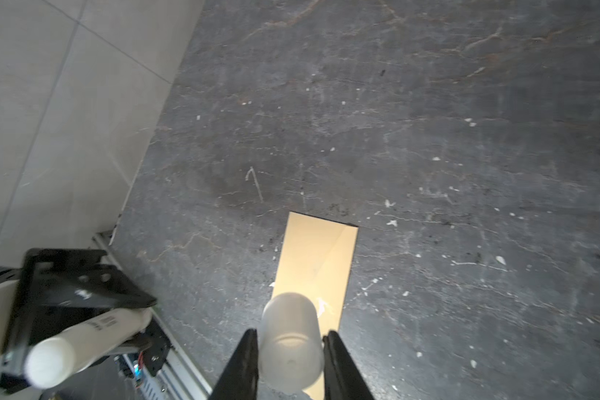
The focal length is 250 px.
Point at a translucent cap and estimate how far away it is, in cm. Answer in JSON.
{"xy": [290, 345], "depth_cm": 8.6}
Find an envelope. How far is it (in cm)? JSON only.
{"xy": [317, 258], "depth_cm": 35.4}
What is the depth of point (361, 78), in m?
0.368
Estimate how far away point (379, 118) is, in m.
0.344
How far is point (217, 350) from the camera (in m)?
0.415
